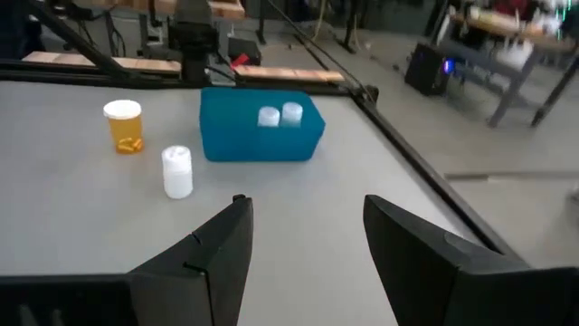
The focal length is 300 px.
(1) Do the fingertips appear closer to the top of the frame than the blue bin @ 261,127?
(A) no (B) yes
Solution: (A)
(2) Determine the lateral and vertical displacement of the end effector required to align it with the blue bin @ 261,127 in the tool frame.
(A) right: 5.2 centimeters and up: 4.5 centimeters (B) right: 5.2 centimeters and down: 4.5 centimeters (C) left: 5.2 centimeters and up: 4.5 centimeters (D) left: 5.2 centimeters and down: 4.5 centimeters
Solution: (D)
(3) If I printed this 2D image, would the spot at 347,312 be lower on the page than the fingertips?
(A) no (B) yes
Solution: (B)
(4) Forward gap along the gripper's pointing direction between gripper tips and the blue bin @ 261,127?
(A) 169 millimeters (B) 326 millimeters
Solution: (B)
